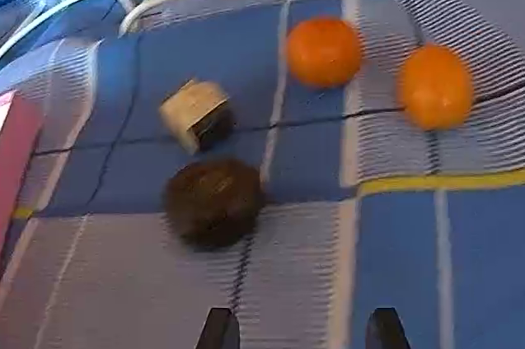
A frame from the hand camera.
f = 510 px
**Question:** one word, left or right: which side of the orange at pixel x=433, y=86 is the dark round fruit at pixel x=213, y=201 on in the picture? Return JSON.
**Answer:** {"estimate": "left"}

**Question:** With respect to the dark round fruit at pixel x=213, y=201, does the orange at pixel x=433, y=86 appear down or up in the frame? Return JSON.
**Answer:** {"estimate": "up"}

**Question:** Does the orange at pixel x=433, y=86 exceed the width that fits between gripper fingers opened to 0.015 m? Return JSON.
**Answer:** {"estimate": true}

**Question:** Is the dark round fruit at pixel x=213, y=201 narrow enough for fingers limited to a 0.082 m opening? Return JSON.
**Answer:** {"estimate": true}

